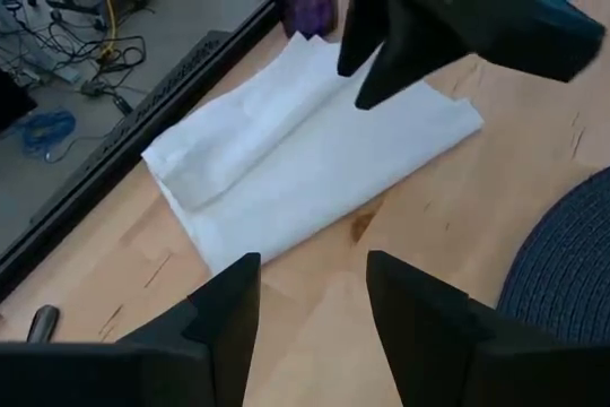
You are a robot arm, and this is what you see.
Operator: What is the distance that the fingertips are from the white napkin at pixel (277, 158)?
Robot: Something like 21.9 centimetres.
